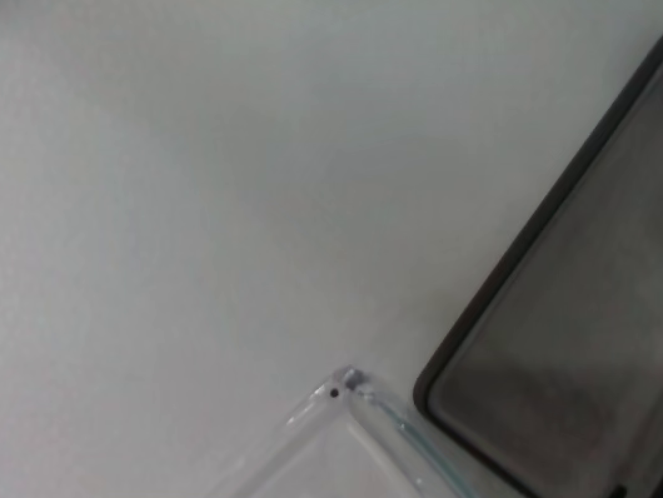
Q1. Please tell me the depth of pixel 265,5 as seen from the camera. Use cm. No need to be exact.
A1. 25 centimeters.

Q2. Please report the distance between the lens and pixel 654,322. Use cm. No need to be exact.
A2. 26 centimeters.

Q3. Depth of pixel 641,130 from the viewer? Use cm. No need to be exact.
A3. 26 centimeters.

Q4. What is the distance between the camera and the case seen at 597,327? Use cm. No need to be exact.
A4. 25 centimeters.

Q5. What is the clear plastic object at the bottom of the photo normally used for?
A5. holding or protecting things

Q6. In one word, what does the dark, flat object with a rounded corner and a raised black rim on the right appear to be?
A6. phone

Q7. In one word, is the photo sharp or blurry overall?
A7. blurry

